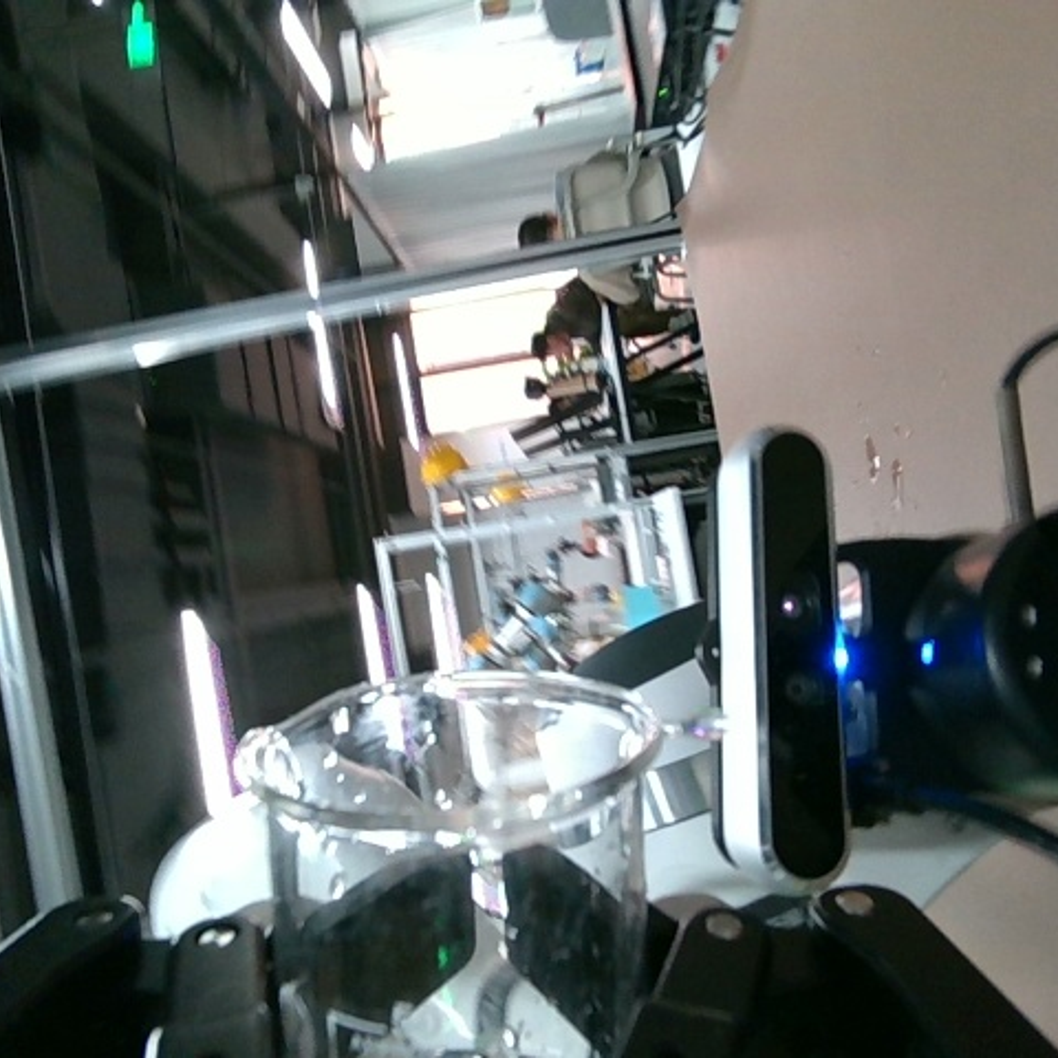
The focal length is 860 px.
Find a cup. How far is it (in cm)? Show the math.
Location: (455, 836)
Endpoints: (272, 865), (642, 865)
Size in the image = 642 − 272 = 370 px
True size ≈ 4.6 cm
Depth = focal length × true size ÷ size in the image = 860 × 4.6 ÷ 370 = 10.7 cm
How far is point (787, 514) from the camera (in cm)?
17.8
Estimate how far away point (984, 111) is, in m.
0.41
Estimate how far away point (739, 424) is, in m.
1.11
